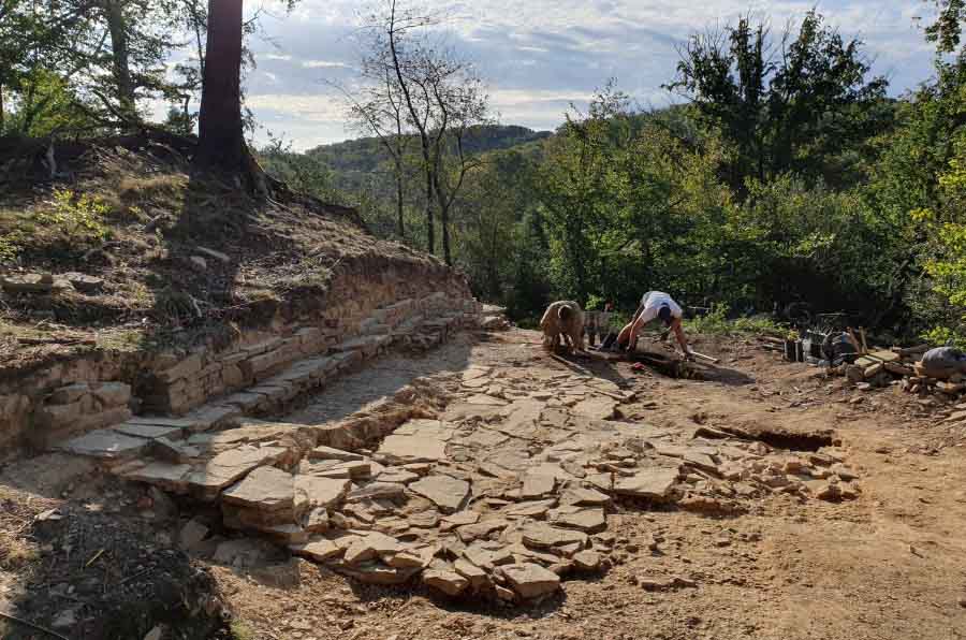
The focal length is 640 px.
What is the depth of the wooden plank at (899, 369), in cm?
734.8
